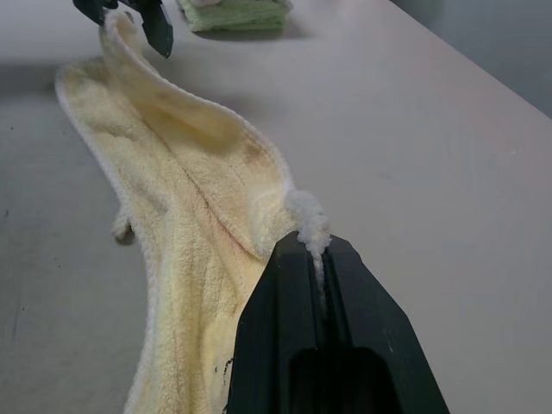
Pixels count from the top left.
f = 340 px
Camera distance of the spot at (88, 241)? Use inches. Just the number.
9.0

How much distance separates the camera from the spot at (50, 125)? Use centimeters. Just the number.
28.8

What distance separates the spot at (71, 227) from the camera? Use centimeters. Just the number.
23.3

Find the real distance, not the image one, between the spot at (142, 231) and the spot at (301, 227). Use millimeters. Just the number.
147

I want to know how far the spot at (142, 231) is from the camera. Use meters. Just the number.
0.209

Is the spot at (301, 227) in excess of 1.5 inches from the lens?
yes

